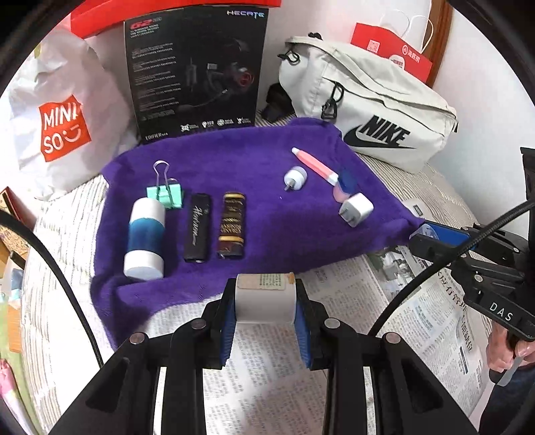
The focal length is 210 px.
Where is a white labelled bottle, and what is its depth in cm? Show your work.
Location: (264, 298)
Endpoints: (234, 298), (296, 298)
Span in the image = 296 - 234 = 62 px
Physical span ~ 3.1 cm
Distance from the camera = focal length * physical span / span in the image = 210 * 3.1 / 62 = 10.5 cm
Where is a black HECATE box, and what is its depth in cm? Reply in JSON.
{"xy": [194, 70], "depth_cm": 22.3}
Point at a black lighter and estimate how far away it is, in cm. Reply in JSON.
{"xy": [197, 233], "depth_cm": 18.9}
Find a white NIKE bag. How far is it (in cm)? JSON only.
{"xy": [368, 100], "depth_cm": 25.4}
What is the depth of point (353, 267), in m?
0.201
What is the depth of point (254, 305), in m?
0.100
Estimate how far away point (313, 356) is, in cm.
6.6
